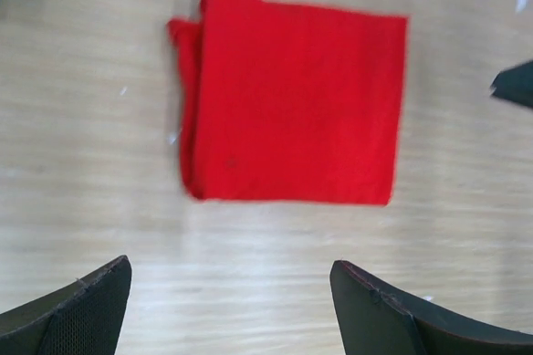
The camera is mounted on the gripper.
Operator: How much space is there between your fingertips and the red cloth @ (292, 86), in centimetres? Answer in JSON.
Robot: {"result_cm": 26.0}
